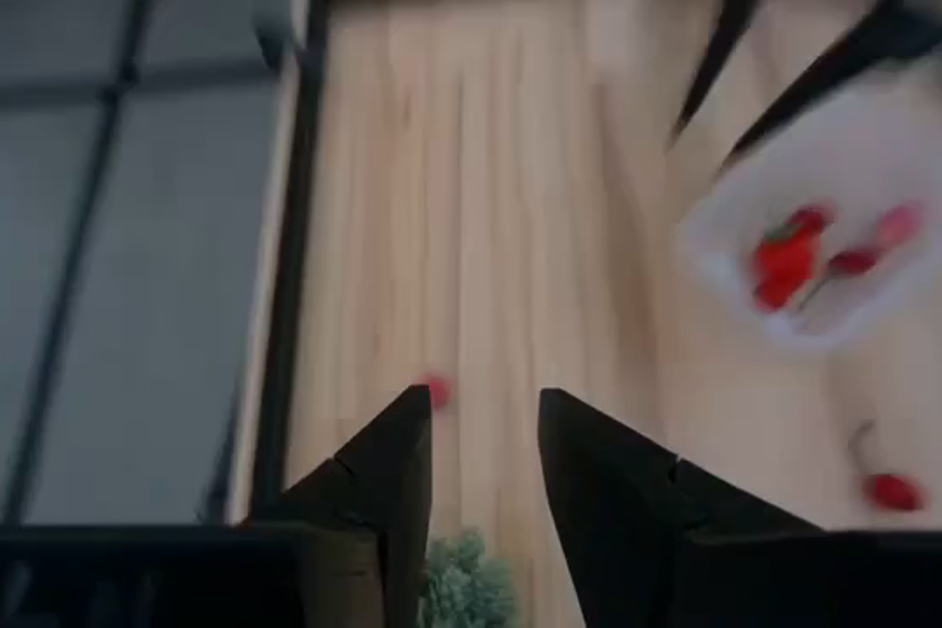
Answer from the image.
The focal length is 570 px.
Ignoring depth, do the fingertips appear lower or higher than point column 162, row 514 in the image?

higher

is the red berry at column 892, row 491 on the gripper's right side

yes

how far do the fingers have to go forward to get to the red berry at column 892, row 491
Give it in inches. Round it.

8

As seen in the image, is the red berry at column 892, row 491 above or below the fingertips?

below

